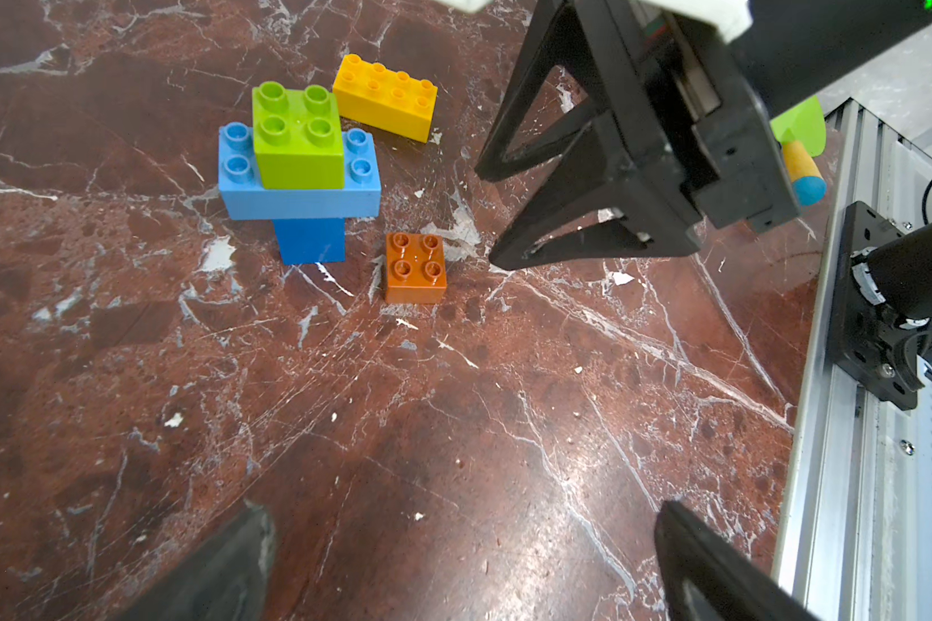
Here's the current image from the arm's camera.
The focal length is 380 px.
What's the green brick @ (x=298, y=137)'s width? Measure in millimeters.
31 mm or so.
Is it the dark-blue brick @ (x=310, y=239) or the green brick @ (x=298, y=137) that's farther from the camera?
It would be the dark-blue brick.
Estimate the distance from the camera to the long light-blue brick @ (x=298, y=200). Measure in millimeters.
About 165 mm from the camera.
